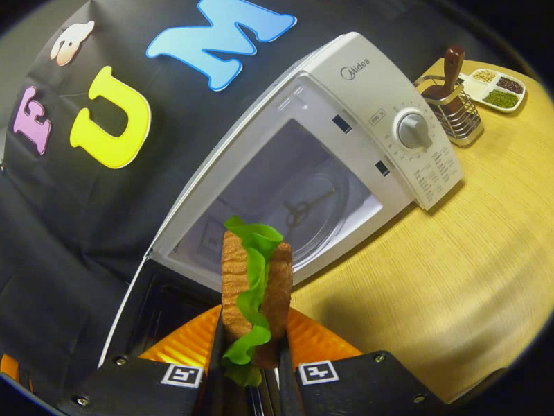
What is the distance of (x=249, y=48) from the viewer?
41.4 cm

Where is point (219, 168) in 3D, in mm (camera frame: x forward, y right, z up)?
(229, -61, 48)

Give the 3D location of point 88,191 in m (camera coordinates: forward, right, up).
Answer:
(0.578, -0.664, 0.073)

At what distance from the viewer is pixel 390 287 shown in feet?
0.77

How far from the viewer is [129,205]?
2.035 feet

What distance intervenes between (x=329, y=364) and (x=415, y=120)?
0.723 ft

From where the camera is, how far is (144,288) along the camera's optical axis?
21.9cm

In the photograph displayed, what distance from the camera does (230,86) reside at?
1.540ft

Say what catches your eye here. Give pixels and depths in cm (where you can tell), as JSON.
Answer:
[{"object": "brown-handled utensil", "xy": [453, 102]}, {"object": "white microwave", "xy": [357, 78], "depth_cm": 15.0}]

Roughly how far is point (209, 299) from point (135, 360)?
25.3cm

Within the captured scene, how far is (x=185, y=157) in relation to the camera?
1.859 ft

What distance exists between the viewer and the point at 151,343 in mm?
161

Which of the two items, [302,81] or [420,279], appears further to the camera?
[420,279]

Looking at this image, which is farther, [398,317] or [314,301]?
[314,301]

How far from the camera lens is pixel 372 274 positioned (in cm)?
26.7

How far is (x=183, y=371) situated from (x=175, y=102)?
615 mm

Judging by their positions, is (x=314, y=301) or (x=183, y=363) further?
(x=314, y=301)

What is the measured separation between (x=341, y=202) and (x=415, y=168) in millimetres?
131
